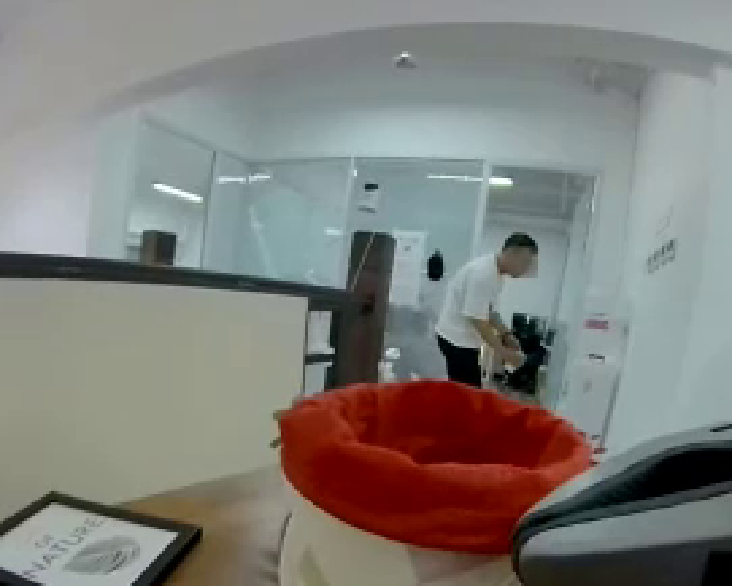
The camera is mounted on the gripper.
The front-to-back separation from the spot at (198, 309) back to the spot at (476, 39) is 0.8 metres.
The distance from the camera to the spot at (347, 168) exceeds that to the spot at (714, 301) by 2.8 metres.
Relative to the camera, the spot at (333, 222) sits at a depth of 4.0 metres.
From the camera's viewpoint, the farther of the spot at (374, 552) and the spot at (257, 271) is the spot at (257, 271).
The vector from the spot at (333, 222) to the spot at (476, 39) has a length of 2.5 metres.
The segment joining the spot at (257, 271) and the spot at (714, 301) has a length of 3.9 metres.
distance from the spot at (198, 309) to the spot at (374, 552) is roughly 0.7 metres
